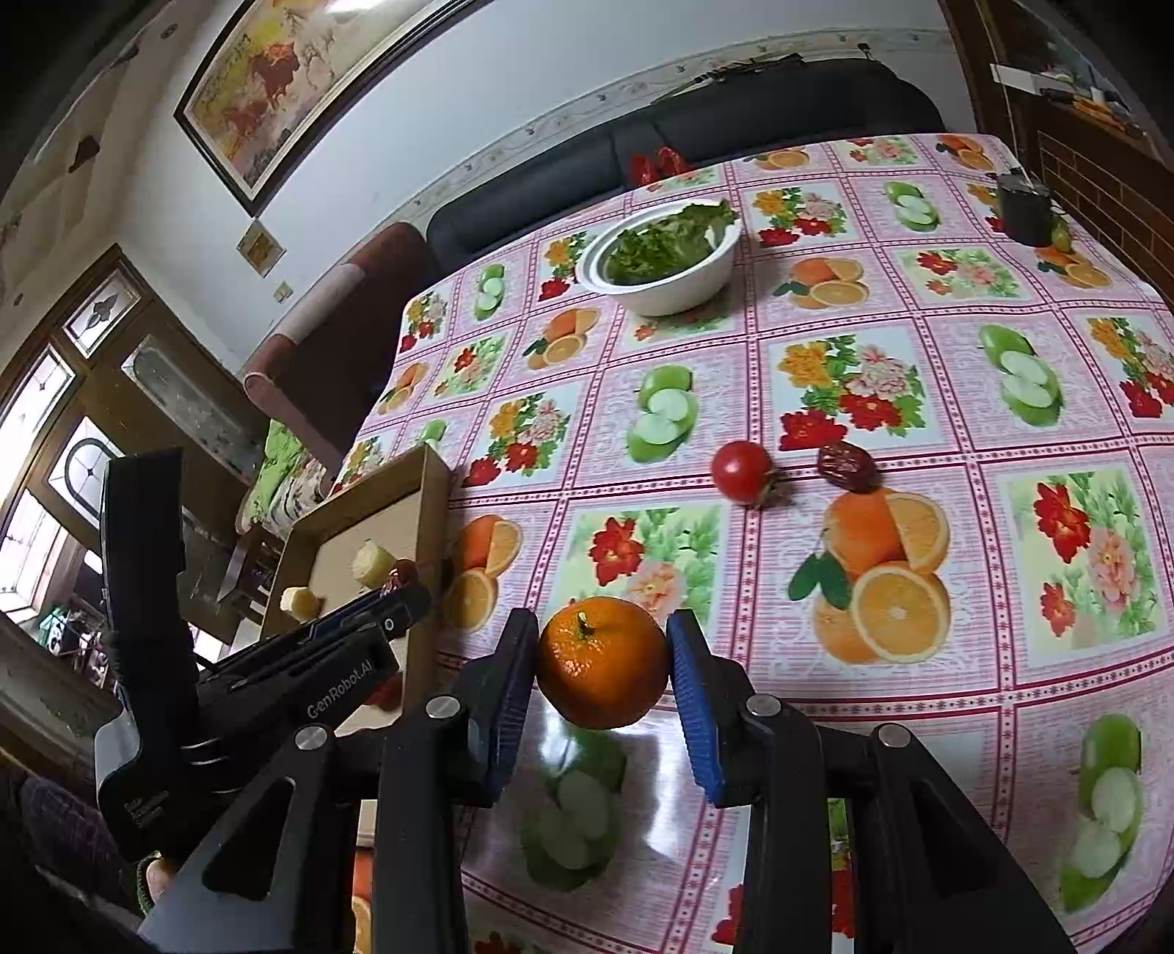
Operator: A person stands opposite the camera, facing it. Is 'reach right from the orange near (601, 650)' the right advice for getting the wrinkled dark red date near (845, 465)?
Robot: no
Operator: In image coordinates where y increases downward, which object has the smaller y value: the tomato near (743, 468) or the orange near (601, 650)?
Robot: the tomato
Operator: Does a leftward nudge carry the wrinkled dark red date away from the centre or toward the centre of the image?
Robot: toward the centre
